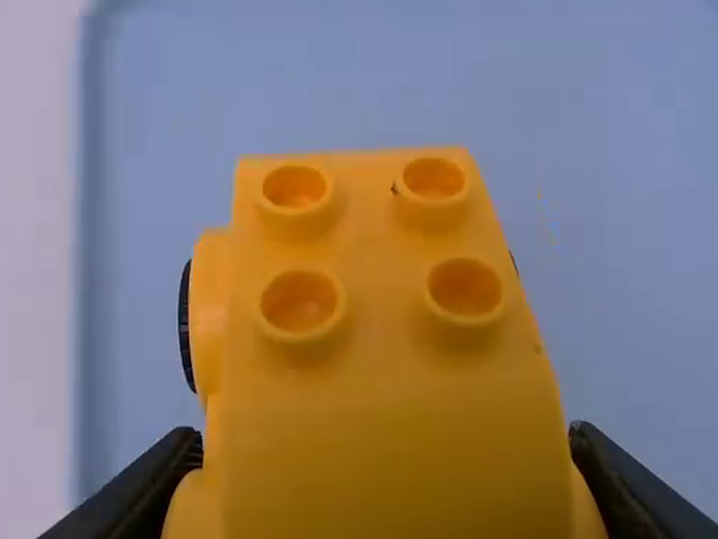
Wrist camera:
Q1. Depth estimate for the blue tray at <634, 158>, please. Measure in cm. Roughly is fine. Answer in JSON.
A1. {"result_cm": 22}

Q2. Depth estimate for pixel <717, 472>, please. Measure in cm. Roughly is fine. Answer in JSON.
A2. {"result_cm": 18}

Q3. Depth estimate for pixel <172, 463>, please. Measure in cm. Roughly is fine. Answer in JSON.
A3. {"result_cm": 8}

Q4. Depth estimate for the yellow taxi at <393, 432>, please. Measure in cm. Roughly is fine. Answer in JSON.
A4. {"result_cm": 6}

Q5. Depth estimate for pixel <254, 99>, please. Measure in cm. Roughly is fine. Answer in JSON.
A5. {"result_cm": 22}

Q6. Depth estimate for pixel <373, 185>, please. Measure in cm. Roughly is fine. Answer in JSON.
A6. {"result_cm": 8}

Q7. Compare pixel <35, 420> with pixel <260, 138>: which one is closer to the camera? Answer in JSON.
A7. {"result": "pixel <35, 420>"}

